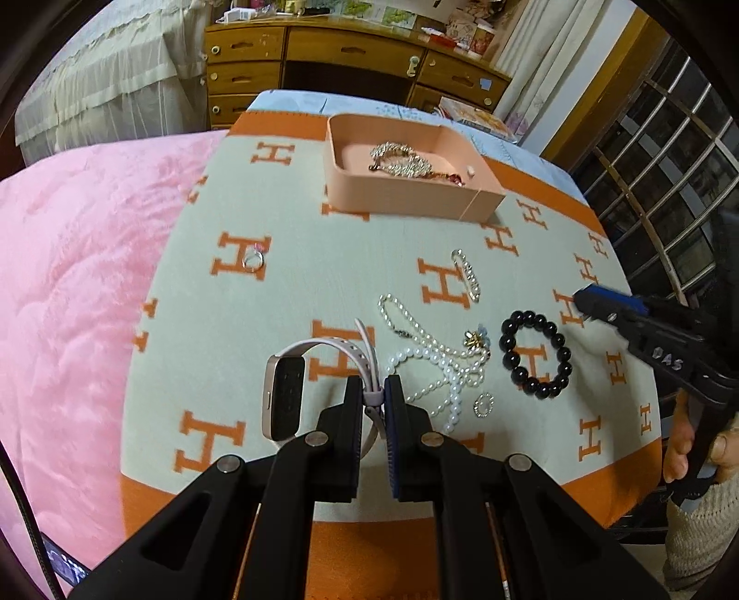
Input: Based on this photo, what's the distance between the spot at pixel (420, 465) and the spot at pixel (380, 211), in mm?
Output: 237 mm
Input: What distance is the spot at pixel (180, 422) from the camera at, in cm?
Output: 15.2 cm
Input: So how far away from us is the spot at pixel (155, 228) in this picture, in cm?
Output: 34.7 cm
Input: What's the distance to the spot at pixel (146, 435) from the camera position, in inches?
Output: 5.5 in
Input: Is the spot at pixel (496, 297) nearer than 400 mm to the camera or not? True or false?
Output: True
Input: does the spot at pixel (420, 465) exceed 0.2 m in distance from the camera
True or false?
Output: False
